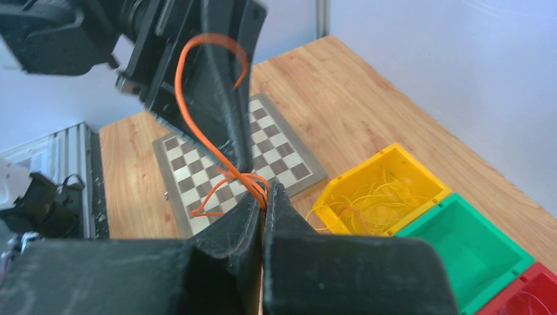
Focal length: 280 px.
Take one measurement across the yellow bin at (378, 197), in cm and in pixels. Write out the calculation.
Physical span ≈ 11.7 cm
Edges: (358, 166), (402, 228)
Apparent span = √((402 − 358)² + (228 − 166)²) = 76 px
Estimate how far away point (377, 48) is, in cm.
68.1
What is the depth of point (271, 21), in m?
0.773
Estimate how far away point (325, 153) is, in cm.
58.8
